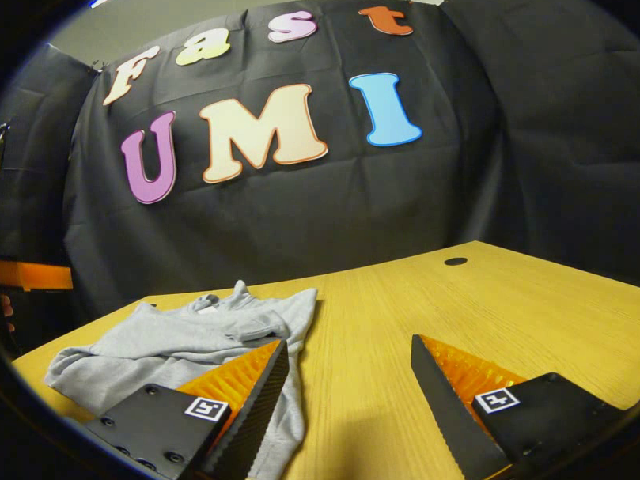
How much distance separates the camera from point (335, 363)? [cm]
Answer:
26.7 centimetres
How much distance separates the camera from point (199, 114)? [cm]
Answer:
66.7 centimetres
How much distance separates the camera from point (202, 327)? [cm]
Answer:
38.9 centimetres
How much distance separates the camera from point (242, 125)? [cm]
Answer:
67.6 centimetres
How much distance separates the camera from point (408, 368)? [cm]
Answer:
22.5 centimetres
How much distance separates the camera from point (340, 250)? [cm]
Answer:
72.7 centimetres
